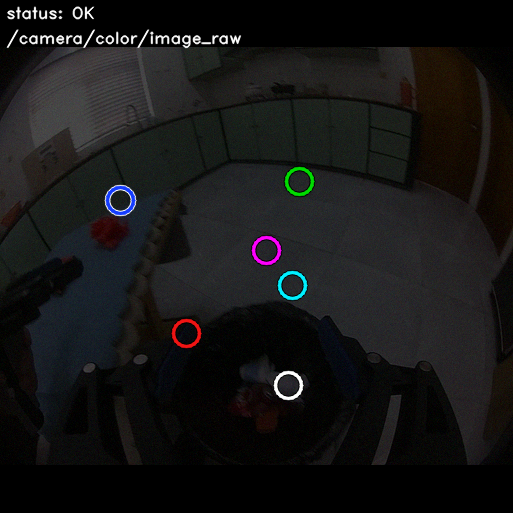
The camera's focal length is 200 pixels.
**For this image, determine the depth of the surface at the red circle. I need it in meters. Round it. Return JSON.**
{"result_m": 0.10}

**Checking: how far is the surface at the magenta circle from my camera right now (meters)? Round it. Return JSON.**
{"result_m": 1.00}

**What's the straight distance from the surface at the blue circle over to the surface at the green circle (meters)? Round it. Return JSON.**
{"result_m": 1.58}

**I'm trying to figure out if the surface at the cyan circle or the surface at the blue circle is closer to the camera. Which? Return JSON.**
{"result": "surface at the cyan circle"}

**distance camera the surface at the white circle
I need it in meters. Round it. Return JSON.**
{"result_m": 0.41}

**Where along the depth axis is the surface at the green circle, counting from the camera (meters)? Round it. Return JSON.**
{"result_m": 1.57}

